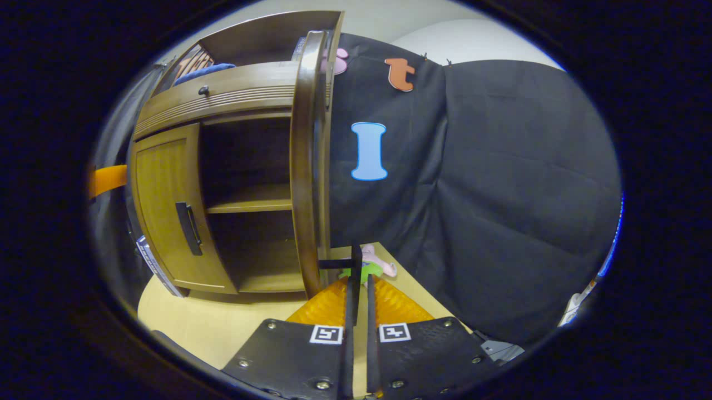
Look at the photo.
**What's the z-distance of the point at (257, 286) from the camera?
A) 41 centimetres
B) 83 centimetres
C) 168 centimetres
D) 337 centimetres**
A

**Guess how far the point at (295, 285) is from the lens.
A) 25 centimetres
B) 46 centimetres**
B

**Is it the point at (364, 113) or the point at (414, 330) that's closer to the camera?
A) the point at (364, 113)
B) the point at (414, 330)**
B

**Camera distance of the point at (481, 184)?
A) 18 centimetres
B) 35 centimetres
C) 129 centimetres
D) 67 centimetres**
D

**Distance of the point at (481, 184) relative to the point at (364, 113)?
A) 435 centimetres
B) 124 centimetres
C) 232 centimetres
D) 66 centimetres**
D

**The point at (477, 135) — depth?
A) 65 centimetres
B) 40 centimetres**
A

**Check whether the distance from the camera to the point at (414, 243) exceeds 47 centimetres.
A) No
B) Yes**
B

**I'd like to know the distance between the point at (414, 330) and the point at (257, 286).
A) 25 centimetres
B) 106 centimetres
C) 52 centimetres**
C

